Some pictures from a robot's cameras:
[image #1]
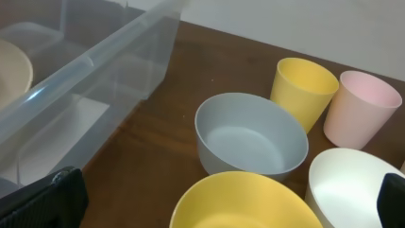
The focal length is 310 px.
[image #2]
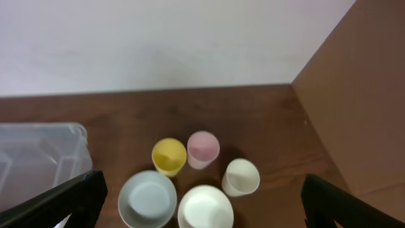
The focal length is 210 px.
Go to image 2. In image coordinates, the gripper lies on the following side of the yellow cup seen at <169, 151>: right.
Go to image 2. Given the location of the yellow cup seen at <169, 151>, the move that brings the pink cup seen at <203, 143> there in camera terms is 81 mm left, 17 mm down and 16 mm back.
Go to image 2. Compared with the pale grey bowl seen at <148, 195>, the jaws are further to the right in the image.
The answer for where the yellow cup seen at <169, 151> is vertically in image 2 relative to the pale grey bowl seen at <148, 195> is up.
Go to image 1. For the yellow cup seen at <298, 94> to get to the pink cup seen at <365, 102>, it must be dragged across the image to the right.
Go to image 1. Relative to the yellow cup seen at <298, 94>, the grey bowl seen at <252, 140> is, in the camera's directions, 49 mm left, 56 mm down and 25 mm forward.
